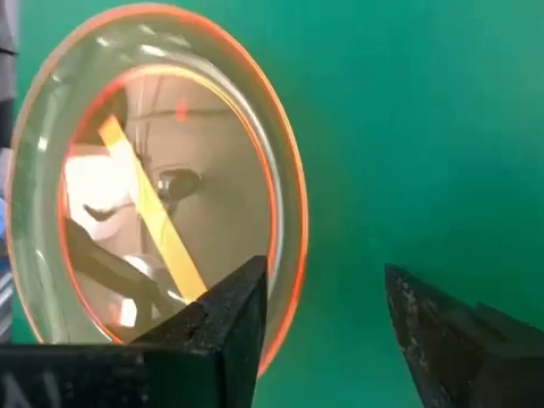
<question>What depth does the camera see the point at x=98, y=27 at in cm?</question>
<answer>15.7 cm.</answer>
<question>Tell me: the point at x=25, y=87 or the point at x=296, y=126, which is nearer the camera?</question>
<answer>The point at x=296, y=126.</answer>
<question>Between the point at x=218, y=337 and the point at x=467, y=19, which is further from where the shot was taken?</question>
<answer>The point at x=467, y=19.</answer>
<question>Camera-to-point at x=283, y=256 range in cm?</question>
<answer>12.6 cm.</answer>
